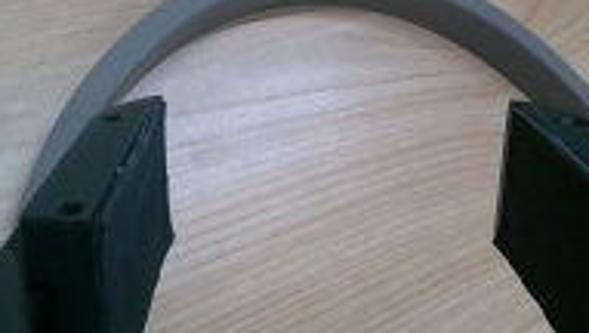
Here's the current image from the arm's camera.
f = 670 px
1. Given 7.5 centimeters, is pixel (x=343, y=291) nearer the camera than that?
no
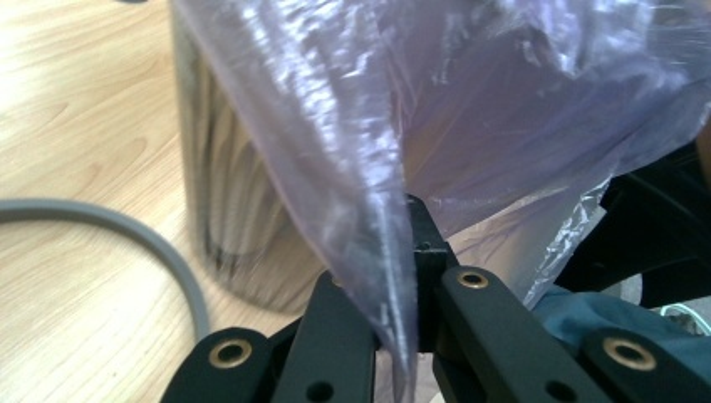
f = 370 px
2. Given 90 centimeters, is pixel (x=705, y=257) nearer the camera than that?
yes
